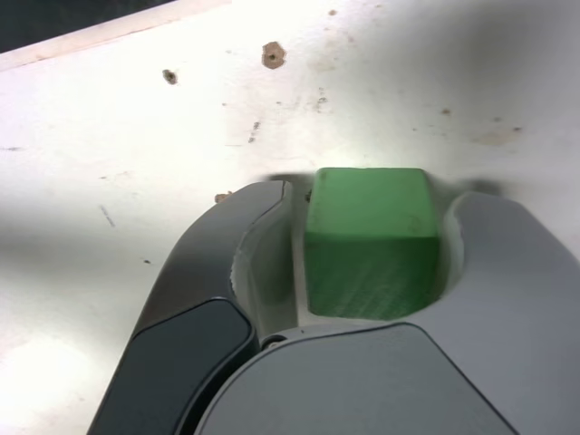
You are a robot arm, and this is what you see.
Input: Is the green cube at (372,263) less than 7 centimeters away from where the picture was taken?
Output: no
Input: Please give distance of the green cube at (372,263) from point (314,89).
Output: 6.1 centimeters
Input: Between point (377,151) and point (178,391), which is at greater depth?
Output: point (377,151)
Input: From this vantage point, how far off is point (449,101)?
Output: 11.6 centimeters
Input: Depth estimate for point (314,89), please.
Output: 12.0 centimeters
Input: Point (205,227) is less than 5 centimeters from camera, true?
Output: no
